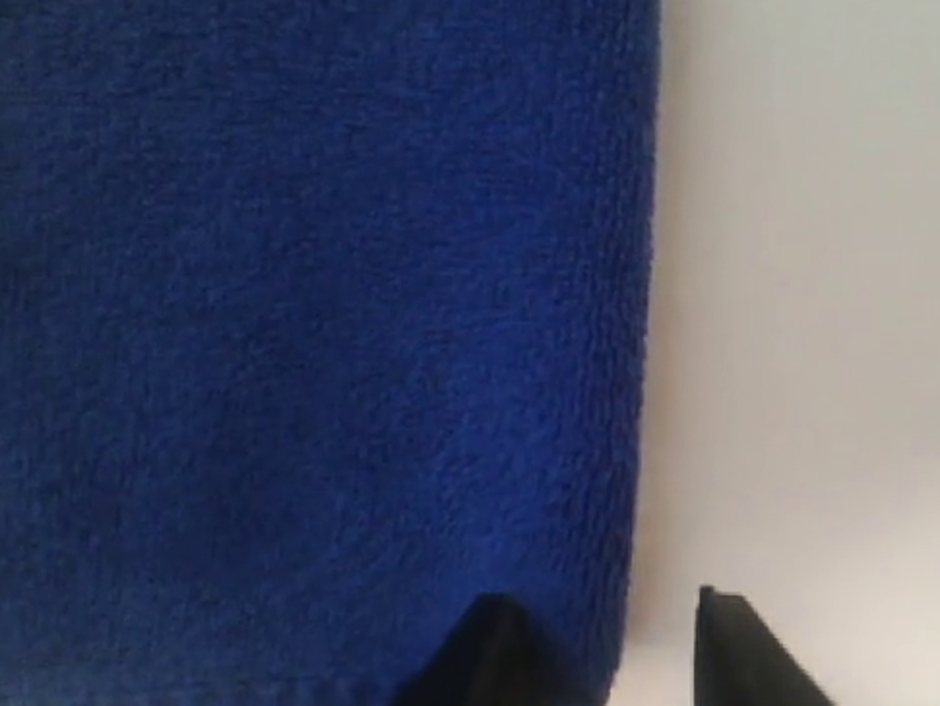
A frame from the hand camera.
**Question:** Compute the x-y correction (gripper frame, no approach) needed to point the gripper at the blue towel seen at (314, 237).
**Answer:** Left 3.6 centimetres, then up 5.1 centimetres

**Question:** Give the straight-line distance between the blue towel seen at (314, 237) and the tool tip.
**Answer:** About 6.4 centimetres

